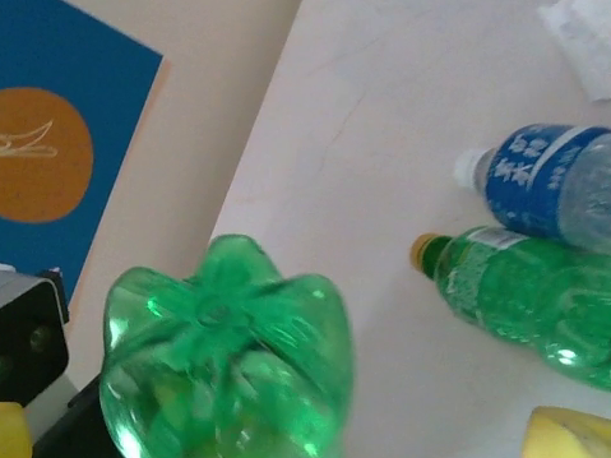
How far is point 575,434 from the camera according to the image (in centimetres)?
8.1

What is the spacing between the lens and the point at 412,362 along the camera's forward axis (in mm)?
360

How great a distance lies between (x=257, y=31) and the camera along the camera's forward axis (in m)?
0.726

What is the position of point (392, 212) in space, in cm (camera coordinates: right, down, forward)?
(7.2, -1.4, 42.6)

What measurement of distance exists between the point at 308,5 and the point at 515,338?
54.5cm

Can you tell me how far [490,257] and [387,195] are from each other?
171 millimetres

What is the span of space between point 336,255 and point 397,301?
0.291 feet

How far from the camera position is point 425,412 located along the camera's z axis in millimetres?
339

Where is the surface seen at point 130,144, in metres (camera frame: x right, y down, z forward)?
(-0.228, -0.110, 0.644)

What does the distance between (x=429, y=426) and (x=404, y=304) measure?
9.0 cm

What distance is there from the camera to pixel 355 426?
378mm

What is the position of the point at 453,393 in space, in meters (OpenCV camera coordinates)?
(0.096, 0.107, 0.328)

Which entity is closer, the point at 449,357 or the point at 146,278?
the point at 146,278

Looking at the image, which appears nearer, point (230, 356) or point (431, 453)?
point (230, 356)

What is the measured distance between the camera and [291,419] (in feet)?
0.381

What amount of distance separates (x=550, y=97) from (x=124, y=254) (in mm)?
526

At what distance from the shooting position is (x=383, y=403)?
0.366 m

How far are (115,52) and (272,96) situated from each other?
0.204 meters

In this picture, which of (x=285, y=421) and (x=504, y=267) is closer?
(x=285, y=421)

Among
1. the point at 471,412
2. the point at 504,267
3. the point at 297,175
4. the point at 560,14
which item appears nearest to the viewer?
the point at 504,267

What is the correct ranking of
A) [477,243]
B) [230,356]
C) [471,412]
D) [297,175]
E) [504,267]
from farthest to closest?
[297,175], [471,412], [477,243], [504,267], [230,356]

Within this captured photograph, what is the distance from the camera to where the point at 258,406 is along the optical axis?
0.115 metres

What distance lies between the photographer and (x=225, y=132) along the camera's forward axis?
720 mm
